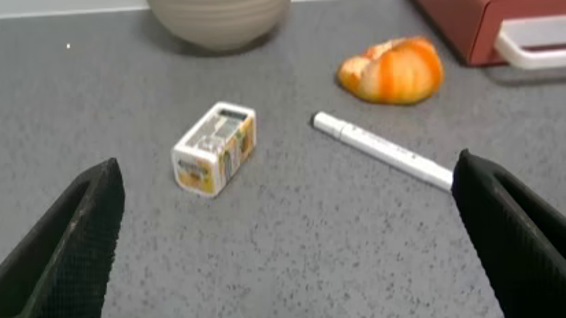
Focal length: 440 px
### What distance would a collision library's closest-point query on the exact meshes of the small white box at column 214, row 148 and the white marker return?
6 cm.

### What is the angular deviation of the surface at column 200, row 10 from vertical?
14°.

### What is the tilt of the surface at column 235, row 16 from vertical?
17°.

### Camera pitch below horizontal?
41°.

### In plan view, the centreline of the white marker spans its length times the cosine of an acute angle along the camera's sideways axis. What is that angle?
40°.

